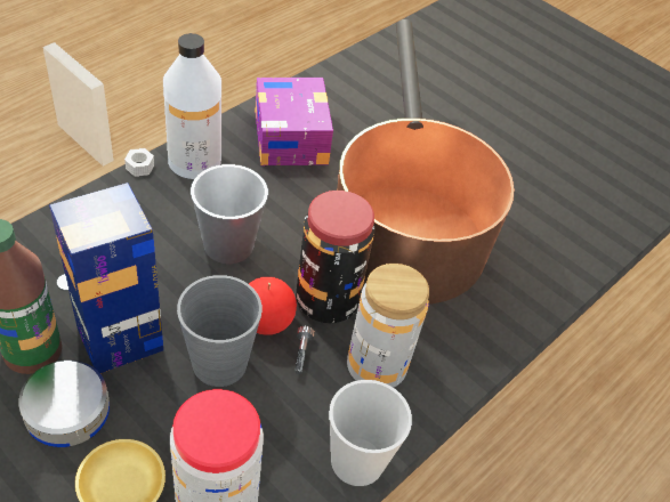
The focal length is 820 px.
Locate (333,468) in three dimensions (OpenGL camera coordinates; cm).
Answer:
(-0.1, -21.6, -81.0)

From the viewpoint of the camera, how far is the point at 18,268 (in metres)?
0.747

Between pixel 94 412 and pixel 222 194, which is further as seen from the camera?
pixel 222 194

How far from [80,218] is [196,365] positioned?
20.0cm

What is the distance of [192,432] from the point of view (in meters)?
0.660

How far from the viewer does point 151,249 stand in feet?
2.482

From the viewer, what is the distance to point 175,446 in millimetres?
664

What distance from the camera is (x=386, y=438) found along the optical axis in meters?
0.811

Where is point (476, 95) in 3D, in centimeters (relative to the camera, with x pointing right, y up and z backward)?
(21.1, 23.2, -124.2)

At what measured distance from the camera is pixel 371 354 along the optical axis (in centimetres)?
83.2

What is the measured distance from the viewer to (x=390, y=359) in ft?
2.733

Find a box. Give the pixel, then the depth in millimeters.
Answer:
(111, 275), 755 millimeters

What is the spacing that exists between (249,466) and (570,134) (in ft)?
2.489

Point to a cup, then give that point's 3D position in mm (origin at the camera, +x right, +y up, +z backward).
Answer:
(228, 200), at (-127, 61, -984)

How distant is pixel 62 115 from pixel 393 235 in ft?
5.817

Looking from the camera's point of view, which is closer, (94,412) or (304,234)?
(94,412)

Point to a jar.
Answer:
(388, 324)

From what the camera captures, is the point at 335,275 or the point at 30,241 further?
the point at 30,241

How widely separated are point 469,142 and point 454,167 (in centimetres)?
4.7

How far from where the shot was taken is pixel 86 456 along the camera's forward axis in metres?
0.773
